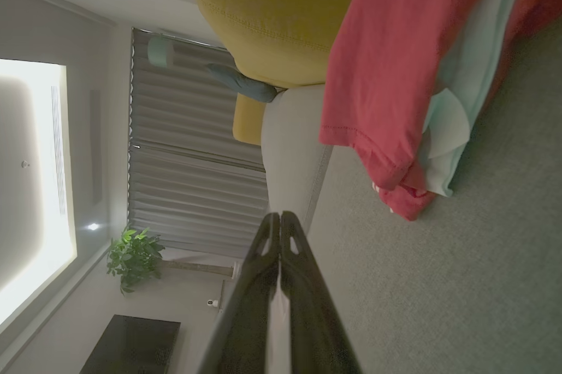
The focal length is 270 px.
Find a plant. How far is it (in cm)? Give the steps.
Position in the image: (132, 254)
Edge pixels: (122, 233), (145, 278)
Span in pixels = √((145 − 122)² + (278 − 233)²) = 51 px
Real span ≈ 66.2 cm
Depth = focal length × real span ÷ span in pixels = 270 × 66.2 ÷ 51 = 350.5 cm
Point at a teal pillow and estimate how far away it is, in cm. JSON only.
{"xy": [249, 86], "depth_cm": 177.3}
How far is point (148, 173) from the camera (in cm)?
391.1
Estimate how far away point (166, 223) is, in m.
4.219
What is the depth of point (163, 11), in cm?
195.0
